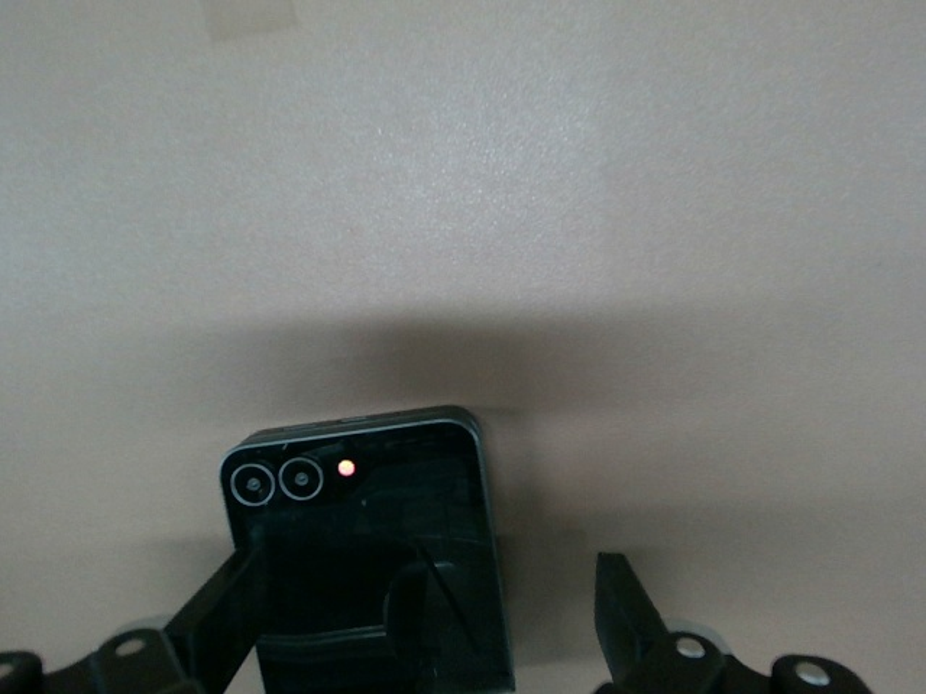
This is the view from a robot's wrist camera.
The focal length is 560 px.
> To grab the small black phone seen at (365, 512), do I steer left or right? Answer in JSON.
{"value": "left"}
